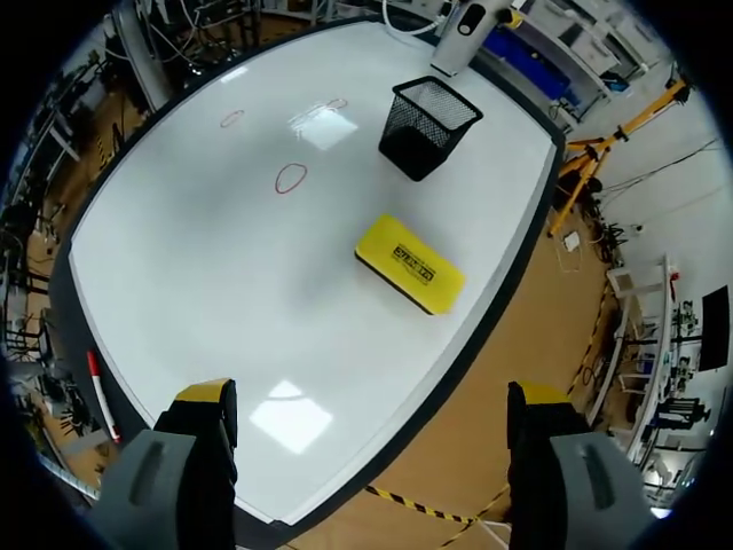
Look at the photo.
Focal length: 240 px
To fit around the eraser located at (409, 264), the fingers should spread 2.1 inches.
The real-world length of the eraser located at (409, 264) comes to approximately 4.4 inches.
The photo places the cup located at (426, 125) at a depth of 7.5 inches.
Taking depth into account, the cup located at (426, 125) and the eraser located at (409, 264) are 5.4 inches apart.
